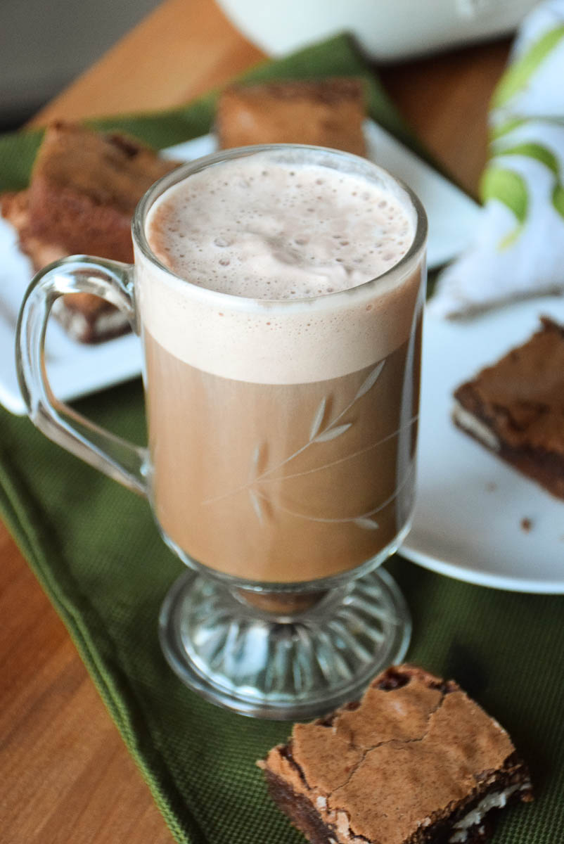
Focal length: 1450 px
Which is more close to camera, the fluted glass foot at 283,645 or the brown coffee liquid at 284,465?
The brown coffee liquid, by the look of it.
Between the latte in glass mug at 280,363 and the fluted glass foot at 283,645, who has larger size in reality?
The latte in glass mug is the bigger object.
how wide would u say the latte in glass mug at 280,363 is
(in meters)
Somewhere near 0.069 metres.
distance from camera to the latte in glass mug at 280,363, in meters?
0.347 metres.
